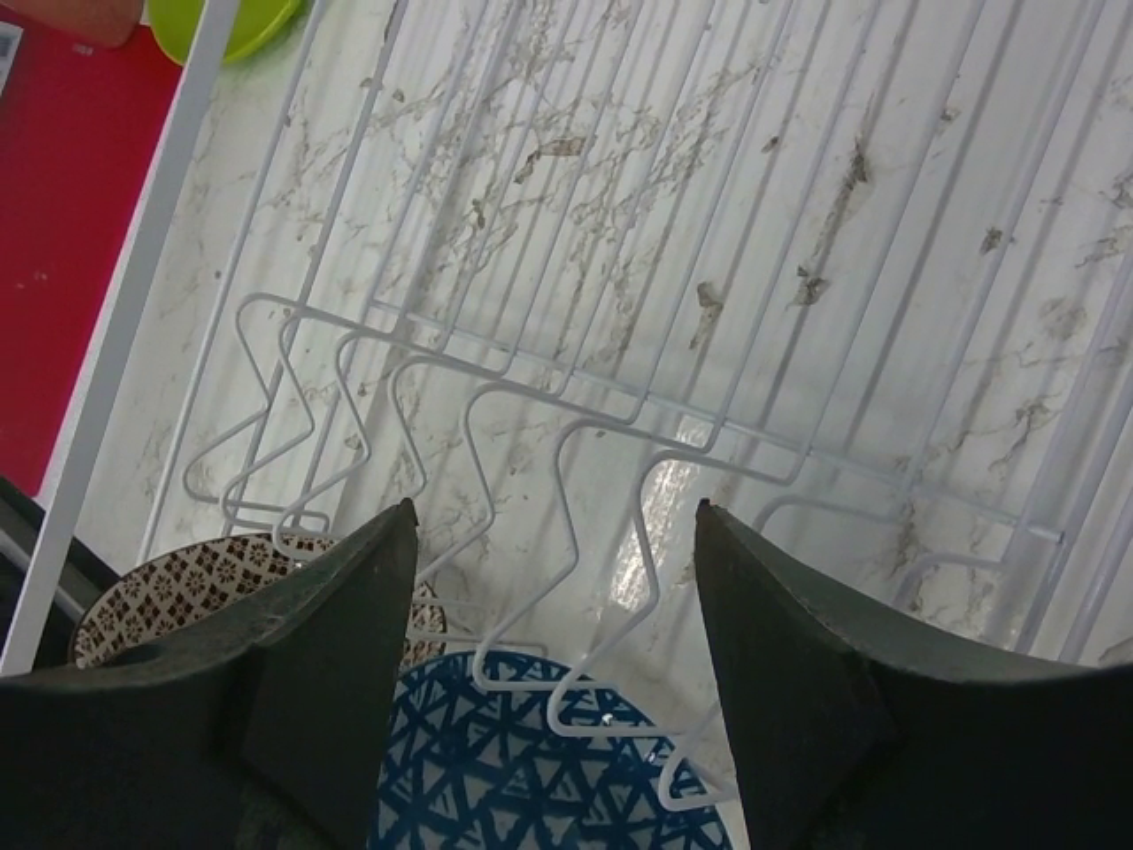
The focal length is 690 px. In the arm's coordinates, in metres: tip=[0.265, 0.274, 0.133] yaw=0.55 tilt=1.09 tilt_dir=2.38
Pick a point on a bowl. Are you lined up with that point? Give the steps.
Bowl: at (478, 774)
Going straight down, the gripper lands at: (703, 530)
Gap right in the picture ≈ -0.065 m
Gap up in the picture ≈ -0.080 m
Picture right, in the arm's axes = (cos(yaw), sin(yaw)) = (cos(0.55), sin(0.55)) = (0.853, 0.523)
Picture up, in the arm's axes = (-sin(yaw), cos(yaw)) = (-0.523, 0.853)
Move = gap right × picture right + gap up × picture up = -0.065 × (0.853, 0.523) + (-0.080) × (-0.523, 0.853) = (-0.014, -0.102) m
Goal = tip + move = (0.265, 0.274) + (-0.014, -0.102) = (0.251, 0.172) m
Length of the move = √((-0.014)² + (-0.102)²) = 0.103 m
Lined up (within 0.02 m)? 0.103 ≥ 0.02, so no
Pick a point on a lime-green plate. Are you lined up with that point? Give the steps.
Lime-green plate: at (170, 27)
Going straight down, the gripper lands at: (703, 530)
Gap right in the picture ≈ -0.300 m
Gap up in the picture ≈ 0.300 m
Picture right, in the arm's axes = (cos(yaw), sin(yaw)) = (cos(0.55), sin(0.55)) = (0.853, 0.523)
Picture up, in the arm's axes = (-sin(yaw), cos(yaw)) = (-0.523, 0.853)
Move = gap right × picture right + gap up × picture up = -0.300 × (0.853, 0.523) + 0.300 × (-0.523, 0.853) = (-0.413, 0.099) m
Goal = tip + move = (0.265, 0.274) + (-0.413, 0.099) = (-0.148, 0.373) m
Length of the move = √((-0.413)² + 0.099²) = 0.425 m
Lined up (within 0.02 m)? 0.425 ≥ 0.02, so no
